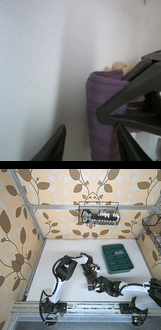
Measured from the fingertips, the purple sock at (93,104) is 24 millimeters away.
